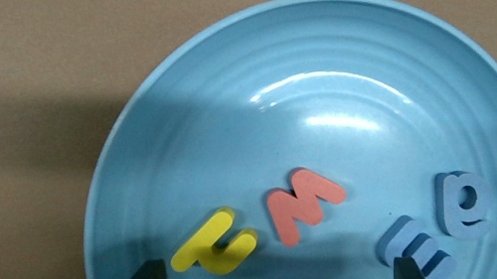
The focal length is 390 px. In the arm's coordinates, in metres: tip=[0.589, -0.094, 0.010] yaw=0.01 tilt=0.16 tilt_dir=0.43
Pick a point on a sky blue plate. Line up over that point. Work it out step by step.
Sky blue plate: pixel (358, 89)
Going straight down, the gripper lands at: (278, 253)
Offset right in the picture ≈ 0.037 m
Offset up in the picture ≈ 0.074 m
Picture right, in the arm's axes = (cos(yaw), sin(yaw)) = (cos(0.01), sin(0.01)) = (1.000, 0.010)
Picture up, in the arm's axes = (-sin(yaw), cos(yaw)) = (-0.010, 1.000)
Move = offset right * picture right + offset up * picture up = 0.037 * (1.000, 0.010) + 0.074 * (-0.010, 1.000) = (0.036, 0.074) m
Target = tip + move = (0.589, -0.094) + (0.036, 0.074) = (0.625, -0.020) m
Distance to move = sqrt(0.036^2 + 0.074^2) = 0.082 m
Lined up to begin with (within 0.02 m)? 0.082 >= 0.02, so no
